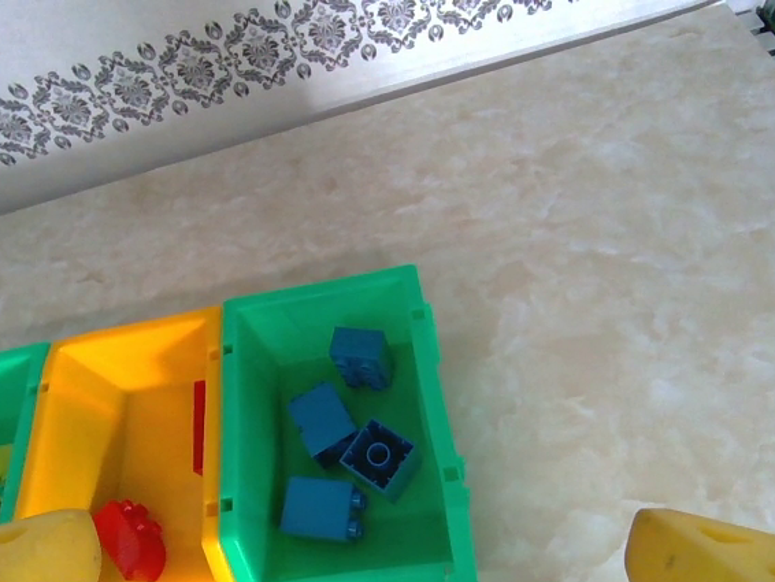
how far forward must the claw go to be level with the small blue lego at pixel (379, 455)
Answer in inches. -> 7.2 inches
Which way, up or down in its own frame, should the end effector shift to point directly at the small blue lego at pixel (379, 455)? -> down
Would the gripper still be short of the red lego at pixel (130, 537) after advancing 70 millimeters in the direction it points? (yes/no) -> yes
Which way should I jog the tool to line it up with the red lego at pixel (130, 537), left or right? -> left
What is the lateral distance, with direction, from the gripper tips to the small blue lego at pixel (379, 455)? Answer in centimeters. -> 1.1 centimeters right
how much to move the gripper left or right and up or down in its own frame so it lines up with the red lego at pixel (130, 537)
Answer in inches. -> 5.4 inches left, then 7.0 inches down
